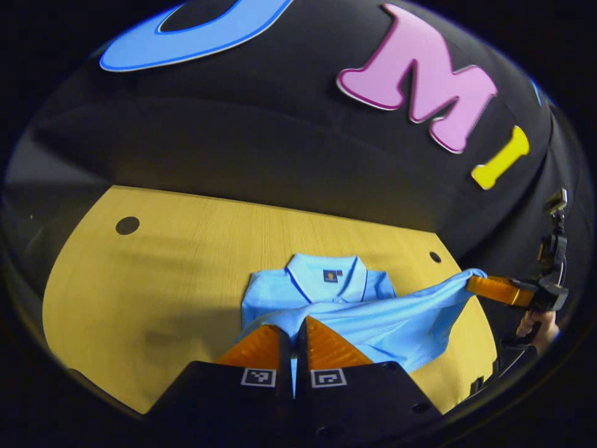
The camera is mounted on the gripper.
### Which has more distance from the camera: the wooden desk at pixel (160,274) or the collar at pixel (328,274)?
The collar

### camera distance: the spot at pixel (324,99) less than the spot at pixel (365,160)? Return a boolean.
True

### At what distance from the camera does the spot at pixel (443,203) appear? I need it in mm.
501 millimetres

### How far is the spot at pixel (245,217) to the wooden desk at pixel (160,274)? I need it in mm.
231 millimetres

### the spot at pixel (245,217) or the spot at pixel (271,276) nearer to camera
The spot at pixel (271,276)

### I want to know how far the spot at pixel (170,101) is from the camera. I need it in mm.
184 millimetres

### From where this photo was taken, how far away is the spot at pixel (268,102)? I need it in mm.
227 millimetres

### Distance of the spot at pixel (324,99) relative to the collar at pixel (328,274)? I need it in mm.
336 millimetres

